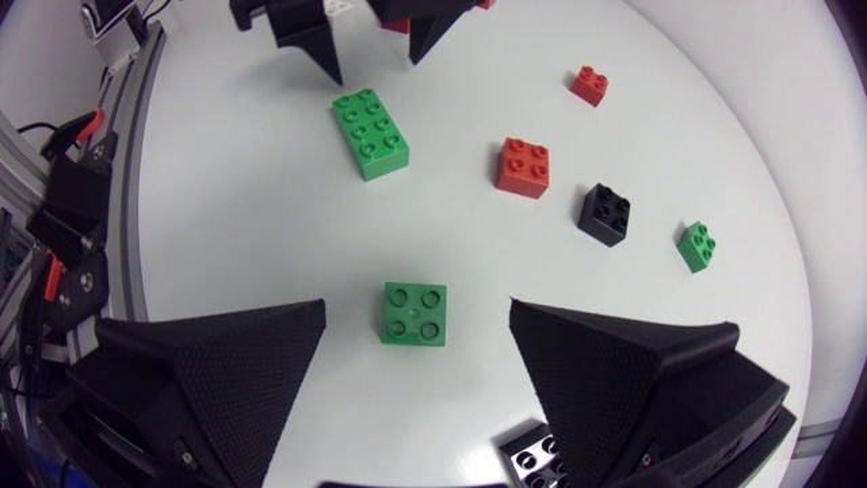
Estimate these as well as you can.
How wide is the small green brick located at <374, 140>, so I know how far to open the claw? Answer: around 3.1 centimeters
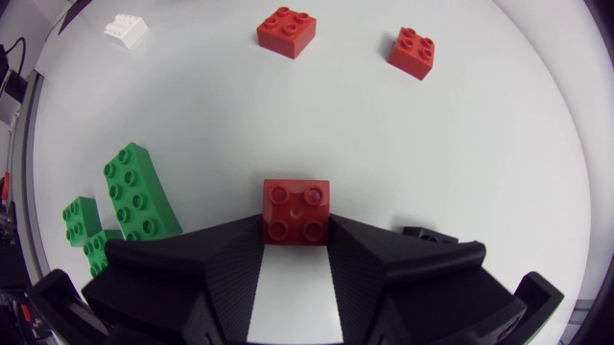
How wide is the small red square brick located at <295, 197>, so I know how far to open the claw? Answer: around 3.2 centimeters
